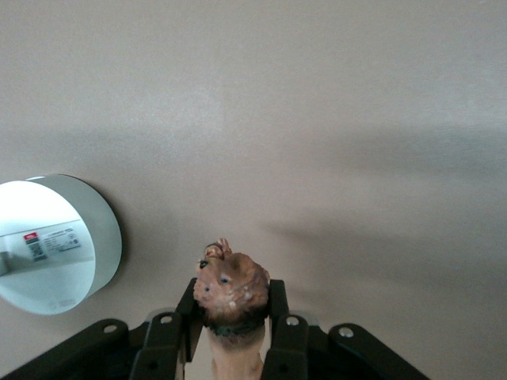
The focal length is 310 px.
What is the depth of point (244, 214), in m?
0.253
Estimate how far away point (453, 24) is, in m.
0.203
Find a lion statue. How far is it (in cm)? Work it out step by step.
Pixel: (230, 289)
Edge pixels: (201, 307), (265, 312)
Size in pixels = √((265 - 201)² + (312 - 307)²) = 64 px
Real size ≈ 2.8 cm
Distance from the camera = focal length · real size / size in pixels = 310 · 2.8 / 64 = 13.6 cm
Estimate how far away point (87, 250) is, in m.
0.251
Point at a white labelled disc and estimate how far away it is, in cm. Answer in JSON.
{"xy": [47, 245], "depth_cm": 26.2}
